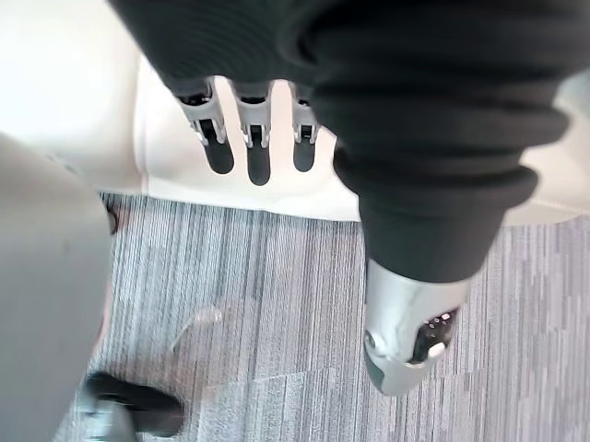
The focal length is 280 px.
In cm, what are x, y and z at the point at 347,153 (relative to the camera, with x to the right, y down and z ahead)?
(1.0, -1.7, 6.5)

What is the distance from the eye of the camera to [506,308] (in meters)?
1.002

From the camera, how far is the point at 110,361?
20.15 inches

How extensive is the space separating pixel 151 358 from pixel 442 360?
79.1 cm

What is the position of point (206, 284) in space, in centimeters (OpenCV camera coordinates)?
(-20.1, 11.6, 57.9)

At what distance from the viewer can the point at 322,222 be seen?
2.250 ft

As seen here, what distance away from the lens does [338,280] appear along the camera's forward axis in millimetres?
701

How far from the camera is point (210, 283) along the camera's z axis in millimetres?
583

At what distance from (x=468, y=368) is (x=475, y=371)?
1.43 inches

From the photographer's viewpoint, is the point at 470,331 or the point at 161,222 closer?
the point at 161,222

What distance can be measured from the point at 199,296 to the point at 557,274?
4.610 feet

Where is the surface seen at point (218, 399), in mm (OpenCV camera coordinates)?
(-176, 354, 583)

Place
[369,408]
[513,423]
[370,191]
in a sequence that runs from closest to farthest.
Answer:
1. [370,191]
2. [369,408]
3. [513,423]

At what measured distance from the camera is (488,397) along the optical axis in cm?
94.3

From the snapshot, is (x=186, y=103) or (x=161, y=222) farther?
(x=161, y=222)

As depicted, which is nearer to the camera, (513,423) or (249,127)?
(249,127)

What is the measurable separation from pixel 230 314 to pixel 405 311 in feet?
1.843

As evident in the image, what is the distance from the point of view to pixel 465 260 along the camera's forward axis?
7.5 cm

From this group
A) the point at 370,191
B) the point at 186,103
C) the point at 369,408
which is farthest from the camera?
the point at 369,408

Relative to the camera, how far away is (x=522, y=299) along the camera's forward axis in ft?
3.447

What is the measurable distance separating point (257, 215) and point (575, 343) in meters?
1.531

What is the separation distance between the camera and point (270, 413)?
62.6cm

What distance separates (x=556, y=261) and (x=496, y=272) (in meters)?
0.423
